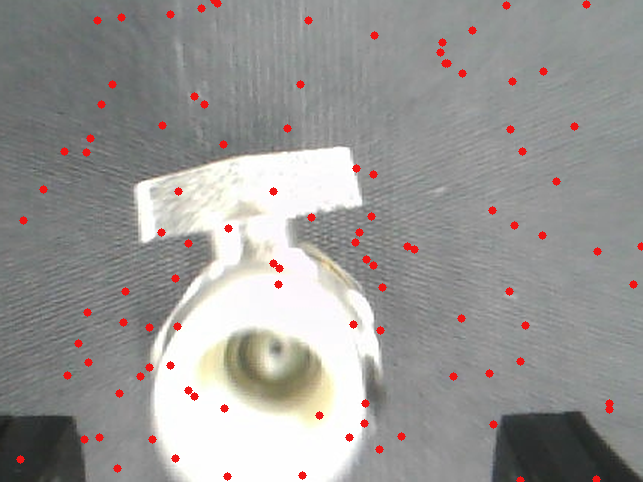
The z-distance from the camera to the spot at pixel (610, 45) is 8.1 in.
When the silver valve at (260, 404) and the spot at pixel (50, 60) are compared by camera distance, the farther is the spot at pixel (50, 60).
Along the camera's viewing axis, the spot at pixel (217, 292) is 5.1 in out.
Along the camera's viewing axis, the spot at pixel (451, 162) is 8.2 in out.
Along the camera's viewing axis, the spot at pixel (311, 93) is 8.2 in out.
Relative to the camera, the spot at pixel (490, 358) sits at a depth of 8.3 in.
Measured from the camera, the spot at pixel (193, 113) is 8.2 in away.
